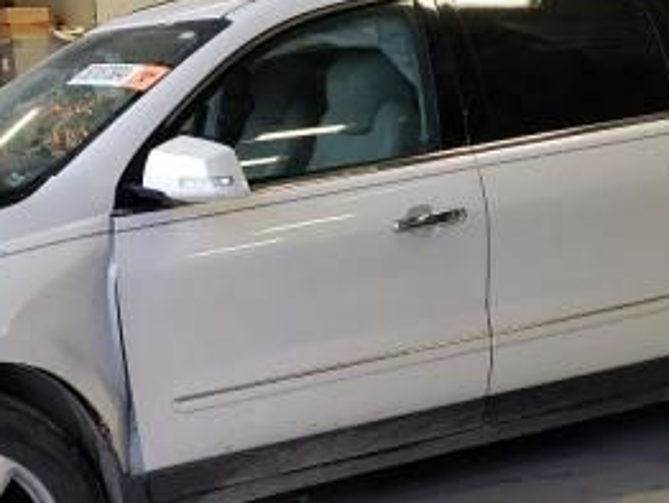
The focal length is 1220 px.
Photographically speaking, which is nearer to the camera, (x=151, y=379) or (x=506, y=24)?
(x=151, y=379)

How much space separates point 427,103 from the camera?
3247mm

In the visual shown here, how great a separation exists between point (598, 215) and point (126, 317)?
1368mm

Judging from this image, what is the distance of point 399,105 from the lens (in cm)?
325

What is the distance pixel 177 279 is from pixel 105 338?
0.21 metres

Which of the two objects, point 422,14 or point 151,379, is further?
point 422,14

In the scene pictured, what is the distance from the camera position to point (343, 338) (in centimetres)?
304

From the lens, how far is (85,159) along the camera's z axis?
9.35 feet

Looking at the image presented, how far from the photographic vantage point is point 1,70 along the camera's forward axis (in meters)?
9.50

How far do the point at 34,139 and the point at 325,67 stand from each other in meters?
0.78

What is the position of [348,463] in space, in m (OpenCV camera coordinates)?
(0.04, 0.56, 3.17)

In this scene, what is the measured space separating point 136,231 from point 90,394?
15.4 inches

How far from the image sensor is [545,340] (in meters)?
3.37

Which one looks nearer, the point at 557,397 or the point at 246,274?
the point at 246,274

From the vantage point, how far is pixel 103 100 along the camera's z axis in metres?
3.08

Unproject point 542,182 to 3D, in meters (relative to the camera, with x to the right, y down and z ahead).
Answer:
(0.55, -0.18, 3.30)

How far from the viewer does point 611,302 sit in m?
3.45

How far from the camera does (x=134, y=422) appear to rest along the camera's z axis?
9.22 feet

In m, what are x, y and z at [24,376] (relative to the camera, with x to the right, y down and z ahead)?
(-0.71, 0.28, 2.72)

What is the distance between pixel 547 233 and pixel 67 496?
57.3 inches

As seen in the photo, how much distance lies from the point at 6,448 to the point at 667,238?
1947 mm
